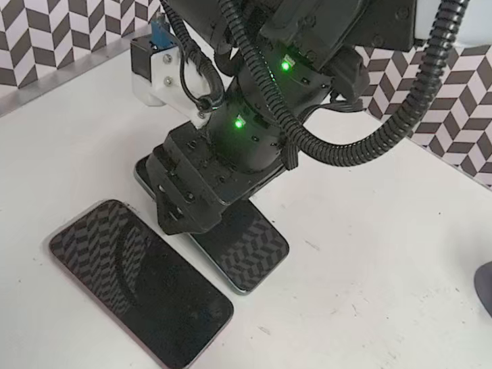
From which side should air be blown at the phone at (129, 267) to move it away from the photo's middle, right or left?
Right
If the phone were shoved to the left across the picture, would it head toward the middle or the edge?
The edge
